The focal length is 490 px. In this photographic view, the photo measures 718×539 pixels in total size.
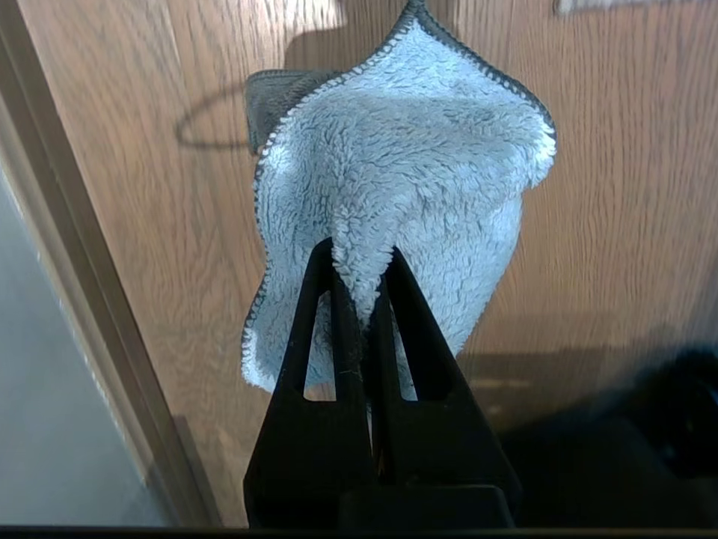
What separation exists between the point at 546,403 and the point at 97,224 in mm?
515

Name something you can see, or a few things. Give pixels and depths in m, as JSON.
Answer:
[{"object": "fluffy pale grey-white cloth", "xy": [409, 173], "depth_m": 0.115}]

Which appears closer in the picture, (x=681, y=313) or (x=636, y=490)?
(x=636, y=490)

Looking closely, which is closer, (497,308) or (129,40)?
(129,40)

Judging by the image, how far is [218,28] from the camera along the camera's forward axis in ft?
1.197

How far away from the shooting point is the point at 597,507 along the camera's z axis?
1.425ft

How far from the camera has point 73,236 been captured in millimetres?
407

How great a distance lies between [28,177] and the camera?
1.174 ft

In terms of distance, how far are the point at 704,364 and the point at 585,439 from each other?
0.129 m

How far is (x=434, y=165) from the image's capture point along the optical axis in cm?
11.9

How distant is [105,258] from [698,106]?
523 millimetres

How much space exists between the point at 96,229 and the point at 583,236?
45.0cm

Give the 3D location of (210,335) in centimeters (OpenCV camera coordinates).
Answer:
(-16.3, 7.3, 52.2)

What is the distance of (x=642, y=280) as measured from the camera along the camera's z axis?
1.601 ft

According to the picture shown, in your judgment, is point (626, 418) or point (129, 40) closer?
point (129, 40)

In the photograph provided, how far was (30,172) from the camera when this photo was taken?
358 mm

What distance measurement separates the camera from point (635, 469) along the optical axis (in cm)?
45.0

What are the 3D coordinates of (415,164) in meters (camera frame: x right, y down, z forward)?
(0.013, -0.025, 0.117)
